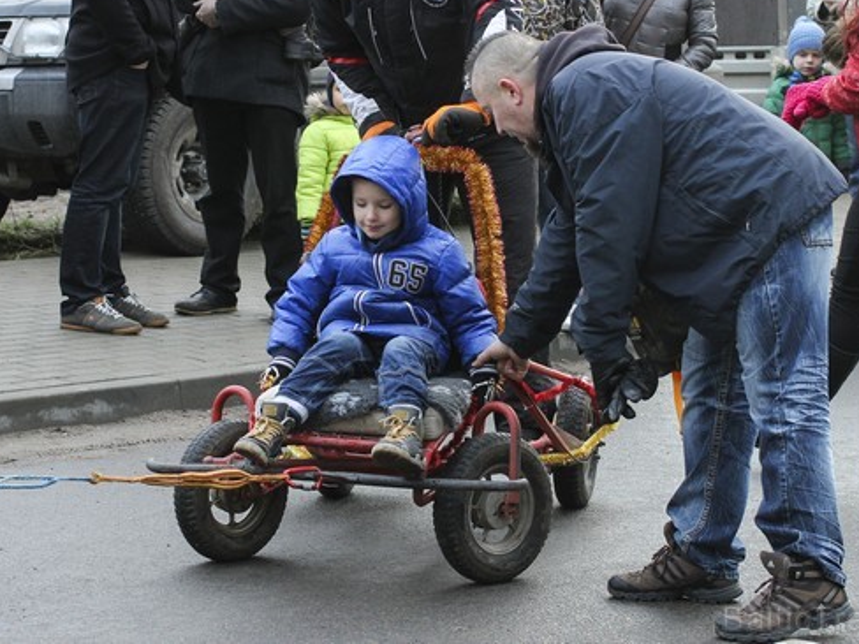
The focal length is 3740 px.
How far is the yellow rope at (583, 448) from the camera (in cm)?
1215.6
